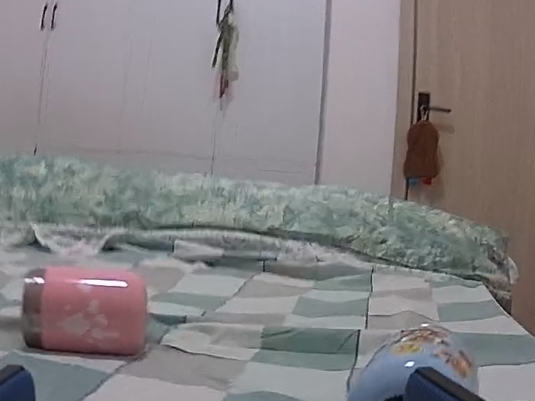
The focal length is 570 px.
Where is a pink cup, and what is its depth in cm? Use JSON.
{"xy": [82, 311], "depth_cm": 50.3}
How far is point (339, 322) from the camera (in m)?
0.661
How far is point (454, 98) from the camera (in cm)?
210.6
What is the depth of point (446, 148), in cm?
212.9
